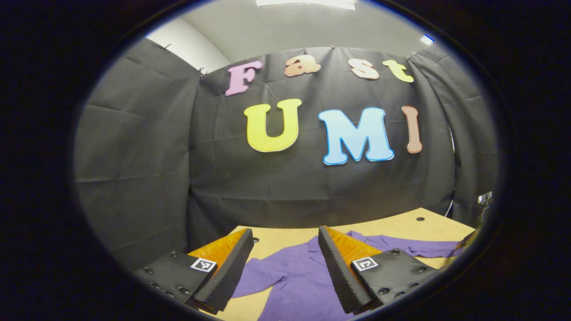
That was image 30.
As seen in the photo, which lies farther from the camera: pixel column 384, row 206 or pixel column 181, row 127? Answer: pixel column 181, row 127
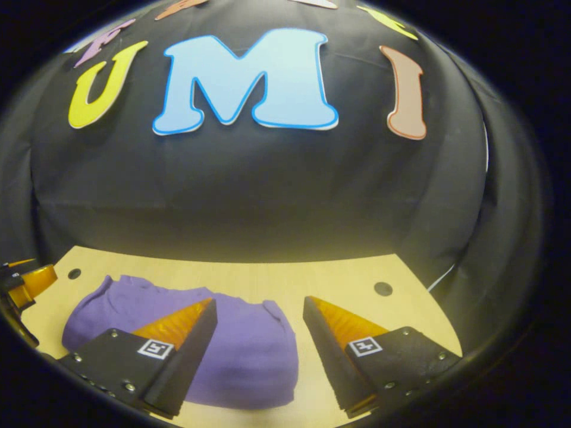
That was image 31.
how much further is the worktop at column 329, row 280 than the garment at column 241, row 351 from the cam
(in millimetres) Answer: 197 mm
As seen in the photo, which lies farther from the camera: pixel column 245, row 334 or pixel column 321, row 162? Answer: pixel column 321, row 162
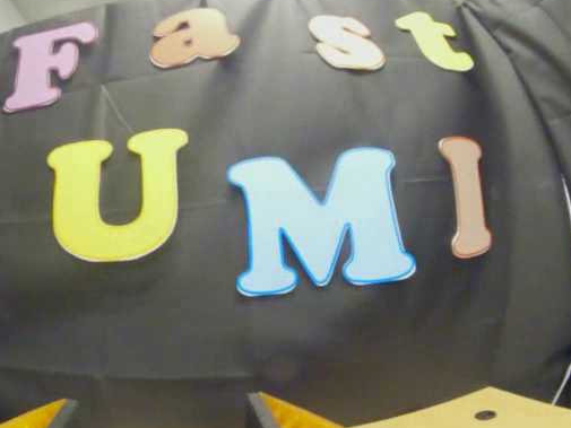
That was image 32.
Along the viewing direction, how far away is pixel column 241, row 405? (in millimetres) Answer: 624 mm
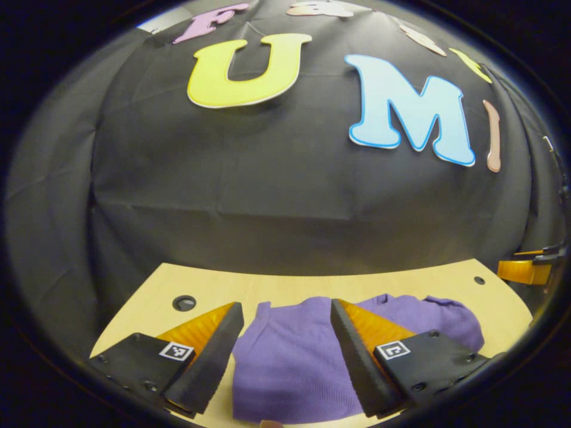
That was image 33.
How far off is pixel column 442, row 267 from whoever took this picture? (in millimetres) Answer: 475 mm
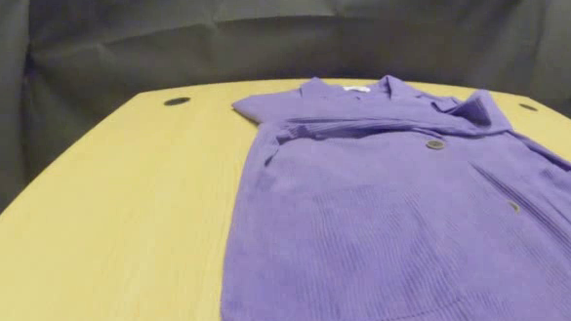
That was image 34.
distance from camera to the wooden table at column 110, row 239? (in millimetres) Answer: 247 mm
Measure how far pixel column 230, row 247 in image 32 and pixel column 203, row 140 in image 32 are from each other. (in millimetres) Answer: 257 mm
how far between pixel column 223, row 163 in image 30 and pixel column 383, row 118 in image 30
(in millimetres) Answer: 999 mm
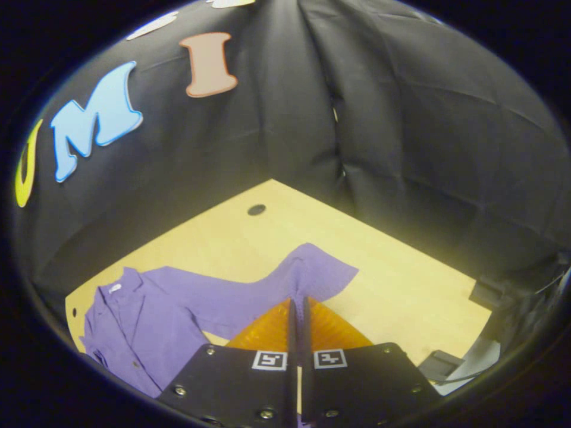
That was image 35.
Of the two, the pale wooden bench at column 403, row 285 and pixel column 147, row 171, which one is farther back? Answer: pixel column 147, row 171
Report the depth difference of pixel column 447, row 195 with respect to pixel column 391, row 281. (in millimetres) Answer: 172 mm
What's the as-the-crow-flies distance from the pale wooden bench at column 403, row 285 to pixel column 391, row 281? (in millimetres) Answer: 23 mm
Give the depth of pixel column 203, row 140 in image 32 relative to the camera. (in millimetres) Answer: 721 mm
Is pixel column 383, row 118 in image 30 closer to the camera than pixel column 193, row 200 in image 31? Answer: no
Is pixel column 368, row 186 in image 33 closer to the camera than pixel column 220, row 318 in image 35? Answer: no
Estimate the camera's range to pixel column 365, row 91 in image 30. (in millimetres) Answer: 614 mm
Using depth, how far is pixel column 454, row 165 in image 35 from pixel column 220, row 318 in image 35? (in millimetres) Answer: 701 mm
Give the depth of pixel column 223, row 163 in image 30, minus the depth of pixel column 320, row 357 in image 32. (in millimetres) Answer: 190 mm
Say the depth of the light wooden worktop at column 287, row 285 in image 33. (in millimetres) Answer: 445 mm
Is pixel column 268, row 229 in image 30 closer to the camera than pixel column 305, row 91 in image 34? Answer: no
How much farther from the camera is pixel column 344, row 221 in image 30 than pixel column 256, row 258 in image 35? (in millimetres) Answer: 337 mm
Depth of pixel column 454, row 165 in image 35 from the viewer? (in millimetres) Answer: 372 mm
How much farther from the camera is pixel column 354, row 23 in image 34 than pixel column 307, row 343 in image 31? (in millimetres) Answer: 486 mm
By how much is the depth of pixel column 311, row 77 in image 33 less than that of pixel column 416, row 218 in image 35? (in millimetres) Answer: 228 mm
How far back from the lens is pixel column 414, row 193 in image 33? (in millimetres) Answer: 390 mm
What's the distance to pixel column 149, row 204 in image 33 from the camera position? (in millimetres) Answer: 474 mm
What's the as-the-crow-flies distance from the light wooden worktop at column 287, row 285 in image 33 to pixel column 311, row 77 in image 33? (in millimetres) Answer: 575 mm
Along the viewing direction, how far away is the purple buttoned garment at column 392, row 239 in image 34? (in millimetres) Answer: 235 mm
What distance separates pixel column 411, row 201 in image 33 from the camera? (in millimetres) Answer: 399 mm
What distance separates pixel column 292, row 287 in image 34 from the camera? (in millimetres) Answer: 196 mm
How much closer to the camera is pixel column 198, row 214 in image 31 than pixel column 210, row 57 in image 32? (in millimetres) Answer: 394 mm
